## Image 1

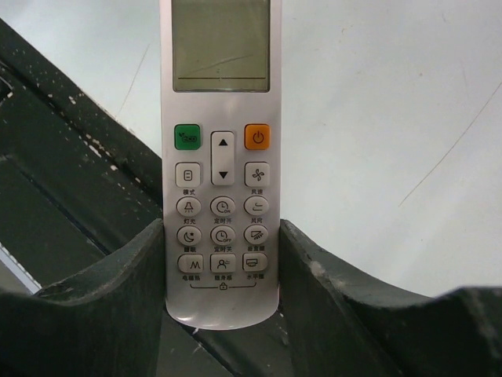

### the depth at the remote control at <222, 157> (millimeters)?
124 millimetres

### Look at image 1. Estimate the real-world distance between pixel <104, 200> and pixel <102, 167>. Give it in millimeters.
29 millimetres

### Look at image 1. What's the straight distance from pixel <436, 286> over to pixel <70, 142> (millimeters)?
322 millimetres

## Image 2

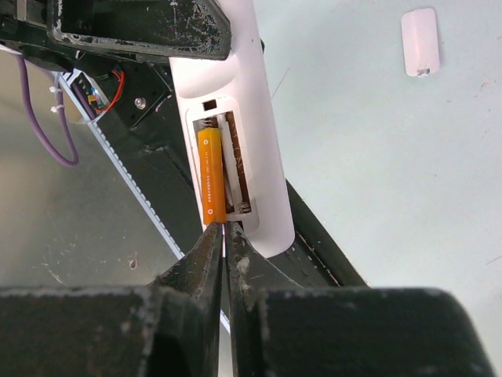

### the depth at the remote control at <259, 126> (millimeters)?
146 millimetres

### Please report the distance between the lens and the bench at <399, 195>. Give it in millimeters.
329 millimetres

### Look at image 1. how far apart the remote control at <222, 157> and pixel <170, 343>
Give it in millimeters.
195 millimetres

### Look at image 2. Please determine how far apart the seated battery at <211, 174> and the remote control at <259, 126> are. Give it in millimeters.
29 millimetres

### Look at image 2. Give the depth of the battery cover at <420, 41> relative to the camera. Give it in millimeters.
317 millimetres

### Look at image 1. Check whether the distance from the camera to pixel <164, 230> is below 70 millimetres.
no

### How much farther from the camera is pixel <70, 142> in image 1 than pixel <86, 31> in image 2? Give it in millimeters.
141 millimetres

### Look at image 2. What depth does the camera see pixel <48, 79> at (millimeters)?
453 millimetres

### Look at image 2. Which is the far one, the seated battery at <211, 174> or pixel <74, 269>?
pixel <74, 269>

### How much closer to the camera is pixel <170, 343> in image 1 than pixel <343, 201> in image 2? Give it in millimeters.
87 millimetres

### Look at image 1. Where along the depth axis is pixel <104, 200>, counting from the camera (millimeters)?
279 millimetres

